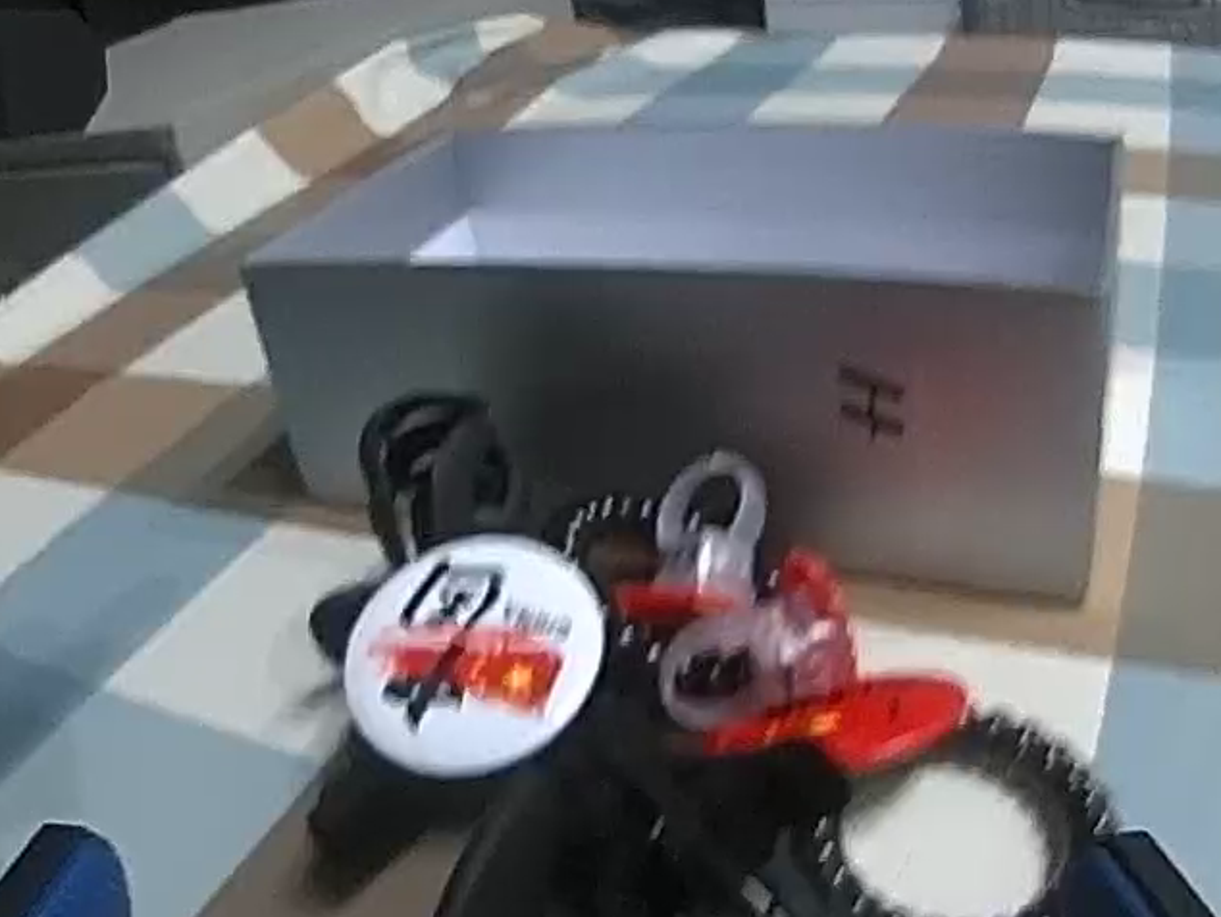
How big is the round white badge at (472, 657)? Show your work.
Real size ≈ 4.3 cm
Endpoints: (401, 766), (546, 548)
Size in pixels = √((546 − 401)² + (766 − 548)²) = 262 px
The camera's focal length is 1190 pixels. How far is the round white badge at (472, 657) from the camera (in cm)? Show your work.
Distance from the camera = focal length × real size ÷ size in pixels = 1190 × 4.3 ÷ 262 = 19.5 cm
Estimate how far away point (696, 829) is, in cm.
13.0
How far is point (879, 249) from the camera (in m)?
0.29
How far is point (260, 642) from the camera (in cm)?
24.2
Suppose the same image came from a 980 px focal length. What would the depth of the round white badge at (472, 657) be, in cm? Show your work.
Distance from the camera = focal length × real size ÷ size in pixels = 980 × 4.3 ÷ 262 = 16.1 cm
